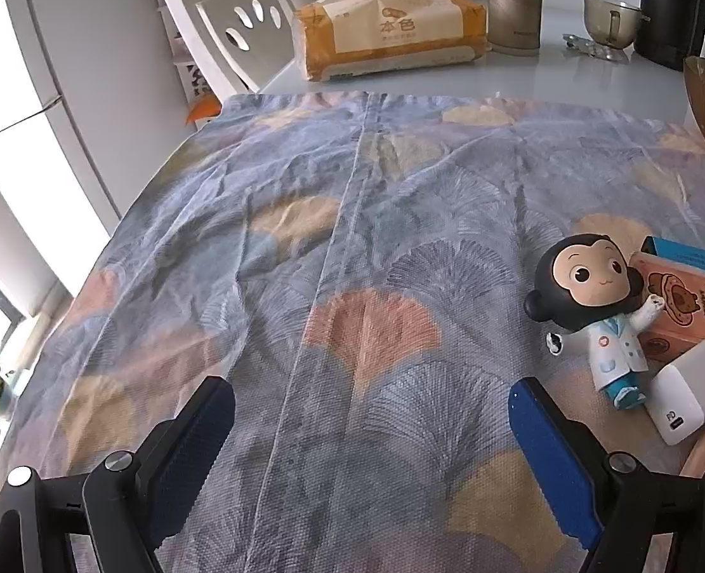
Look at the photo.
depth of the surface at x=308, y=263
Close to 18.1 cm.
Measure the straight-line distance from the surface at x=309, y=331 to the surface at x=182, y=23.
Best guess: 48.0 cm.
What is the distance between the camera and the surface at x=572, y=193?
19.5 cm from the camera.
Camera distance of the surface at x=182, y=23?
I'd estimate 39.2 cm.
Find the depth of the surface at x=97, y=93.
67.3 cm.
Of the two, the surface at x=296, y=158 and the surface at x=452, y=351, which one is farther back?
The surface at x=296, y=158 sits farther back.
